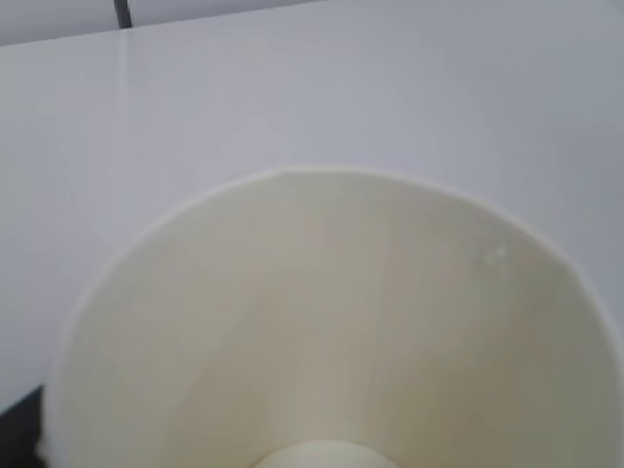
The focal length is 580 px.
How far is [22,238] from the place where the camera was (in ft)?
0.70

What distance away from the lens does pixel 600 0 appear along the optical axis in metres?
0.37

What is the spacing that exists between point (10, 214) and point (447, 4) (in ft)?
0.94

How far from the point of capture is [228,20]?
36.2 cm

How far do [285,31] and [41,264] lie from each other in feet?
0.69

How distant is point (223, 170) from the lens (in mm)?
243

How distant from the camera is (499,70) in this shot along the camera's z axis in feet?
1.00

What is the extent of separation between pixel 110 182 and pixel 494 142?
163 mm

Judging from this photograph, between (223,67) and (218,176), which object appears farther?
(223,67)

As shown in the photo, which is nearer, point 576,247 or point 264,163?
point 576,247

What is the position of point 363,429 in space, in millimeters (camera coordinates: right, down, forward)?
(13, 48, 145)

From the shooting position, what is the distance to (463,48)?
32.6 cm

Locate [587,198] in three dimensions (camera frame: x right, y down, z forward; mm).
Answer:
(104, -14, 227)

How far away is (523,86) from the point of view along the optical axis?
0.29 meters

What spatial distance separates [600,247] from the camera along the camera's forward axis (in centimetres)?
20.7

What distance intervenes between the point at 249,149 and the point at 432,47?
13.6 cm

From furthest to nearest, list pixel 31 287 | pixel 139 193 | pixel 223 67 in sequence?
1. pixel 223 67
2. pixel 139 193
3. pixel 31 287

